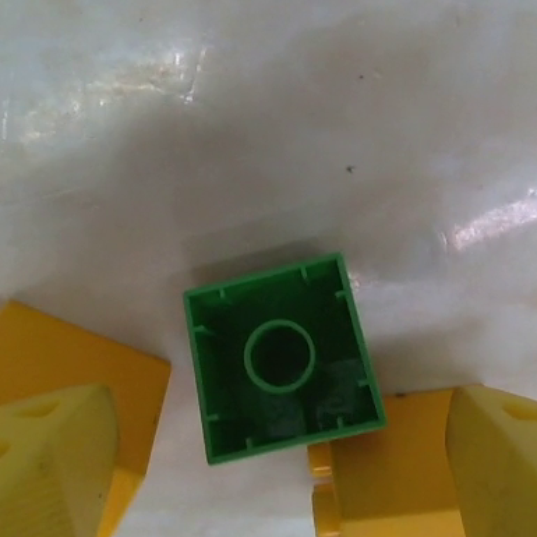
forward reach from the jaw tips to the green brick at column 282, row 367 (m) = 0.017
